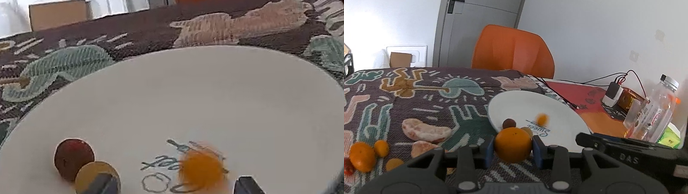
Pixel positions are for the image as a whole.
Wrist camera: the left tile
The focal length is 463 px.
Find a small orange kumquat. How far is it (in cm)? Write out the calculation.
Pixel: (200, 167)
Opposite edges: (178, 170), (225, 166)
Apparent span = √((225 - 178)² + (170 - 166)²) = 47 px
Real span ≈ 2.6 cm
Distance from the camera = focal length · real span / apparent span = 463 · 2.6 / 47 = 25.6 cm
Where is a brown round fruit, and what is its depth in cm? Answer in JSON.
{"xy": [72, 156], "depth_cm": 26.9}
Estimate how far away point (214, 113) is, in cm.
30.6
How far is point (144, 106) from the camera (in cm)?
32.1
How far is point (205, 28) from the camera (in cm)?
45.6
